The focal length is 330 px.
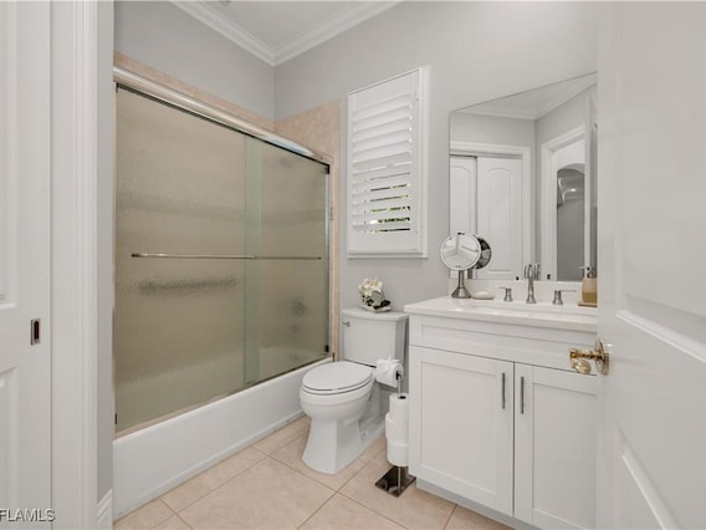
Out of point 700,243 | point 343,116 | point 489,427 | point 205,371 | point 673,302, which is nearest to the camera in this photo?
point 700,243

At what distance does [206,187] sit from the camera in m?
1.79

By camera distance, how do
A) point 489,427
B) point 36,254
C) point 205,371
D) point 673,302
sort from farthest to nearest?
point 205,371 → point 489,427 → point 36,254 → point 673,302

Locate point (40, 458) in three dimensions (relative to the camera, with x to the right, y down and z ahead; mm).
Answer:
(-996, 618, 1087)

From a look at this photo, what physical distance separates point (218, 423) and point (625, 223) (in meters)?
1.95

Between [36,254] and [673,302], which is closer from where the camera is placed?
[673,302]

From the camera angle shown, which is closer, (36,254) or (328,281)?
(36,254)

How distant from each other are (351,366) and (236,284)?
837mm

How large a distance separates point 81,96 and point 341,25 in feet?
6.31

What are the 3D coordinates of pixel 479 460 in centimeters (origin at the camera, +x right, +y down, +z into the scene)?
(51, 79, 128)

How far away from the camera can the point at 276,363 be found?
85.9 inches

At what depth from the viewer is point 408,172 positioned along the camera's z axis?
82.4 inches

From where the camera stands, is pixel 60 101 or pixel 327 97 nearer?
pixel 60 101

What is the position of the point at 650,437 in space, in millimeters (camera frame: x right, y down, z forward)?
(363, 210, 380)

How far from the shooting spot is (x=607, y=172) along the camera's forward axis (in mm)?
559

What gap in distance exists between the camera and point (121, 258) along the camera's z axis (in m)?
1.44

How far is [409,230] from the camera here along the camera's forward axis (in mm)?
2081

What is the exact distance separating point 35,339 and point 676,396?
152 cm

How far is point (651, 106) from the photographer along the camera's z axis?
378mm

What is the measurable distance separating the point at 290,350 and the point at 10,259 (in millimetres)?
1525

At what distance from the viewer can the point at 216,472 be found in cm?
167

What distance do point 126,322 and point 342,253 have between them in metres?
1.38

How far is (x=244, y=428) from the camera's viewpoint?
190 centimetres
